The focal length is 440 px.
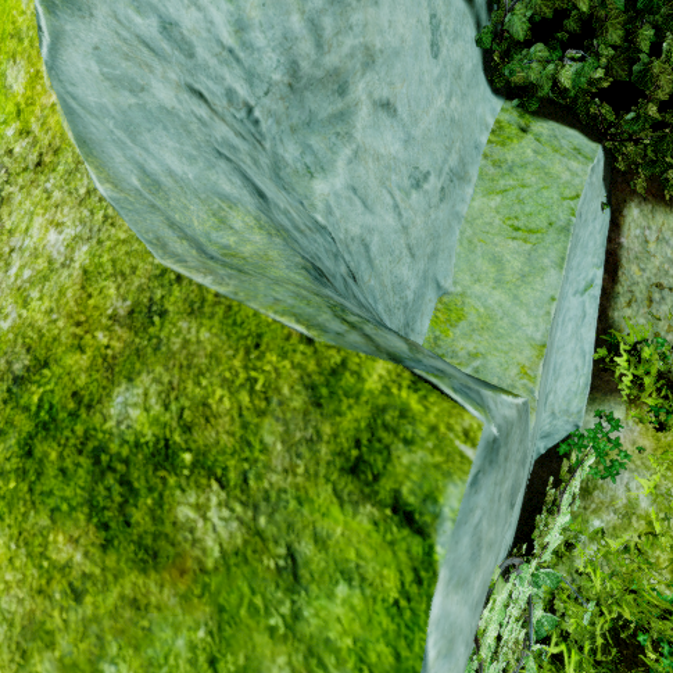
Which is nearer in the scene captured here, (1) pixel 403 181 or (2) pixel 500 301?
(1) pixel 403 181

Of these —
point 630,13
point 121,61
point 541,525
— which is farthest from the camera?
point 541,525

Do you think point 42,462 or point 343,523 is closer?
point 343,523

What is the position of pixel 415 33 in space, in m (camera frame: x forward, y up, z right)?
(2.15, 1.53, 0.40)

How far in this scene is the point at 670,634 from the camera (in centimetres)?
342

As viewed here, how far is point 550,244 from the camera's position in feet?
9.60

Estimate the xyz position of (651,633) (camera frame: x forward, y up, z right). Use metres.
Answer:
(3.40, -2.18, 2.33)

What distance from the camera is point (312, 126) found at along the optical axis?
1.96 m

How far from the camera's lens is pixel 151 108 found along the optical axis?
1219mm

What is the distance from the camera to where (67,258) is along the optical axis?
87cm

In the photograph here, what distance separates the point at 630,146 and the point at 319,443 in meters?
3.70

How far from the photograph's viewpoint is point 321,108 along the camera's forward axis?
1.94 metres

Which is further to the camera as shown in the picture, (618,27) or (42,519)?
(618,27)

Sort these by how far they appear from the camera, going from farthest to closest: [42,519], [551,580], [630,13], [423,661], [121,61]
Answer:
1. [551,580]
2. [630,13]
3. [121,61]
4. [42,519]
5. [423,661]

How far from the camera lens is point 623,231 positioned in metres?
3.84

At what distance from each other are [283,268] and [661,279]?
4.12 meters

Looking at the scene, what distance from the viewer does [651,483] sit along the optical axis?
3.73 m

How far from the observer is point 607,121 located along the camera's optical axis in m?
3.17

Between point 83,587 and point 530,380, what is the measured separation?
2578 millimetres

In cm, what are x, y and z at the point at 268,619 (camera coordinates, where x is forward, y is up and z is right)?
(62, -38, -9)

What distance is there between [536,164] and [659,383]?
2315 mm

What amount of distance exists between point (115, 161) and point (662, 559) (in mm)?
4621

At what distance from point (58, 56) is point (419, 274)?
189 cm
